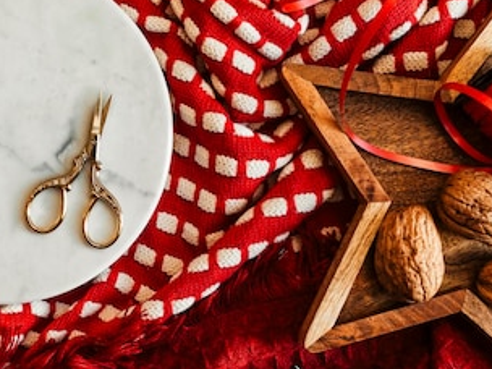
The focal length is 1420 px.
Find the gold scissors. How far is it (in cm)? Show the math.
Pixel: (94, 186)
Opposite edges: (84, 240), (101, 94)
Size in the image = √((101 − 84)² + (240 − 94)²) = 147 px
Real size ≈ 8.5 cm
Distance = focal length × real size ÷ size in the image = 1420 × 8.5 ÷ 147 = 82.1 cm
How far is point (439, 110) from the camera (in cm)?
81.5
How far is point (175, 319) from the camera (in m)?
0.843
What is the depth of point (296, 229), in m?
0.853
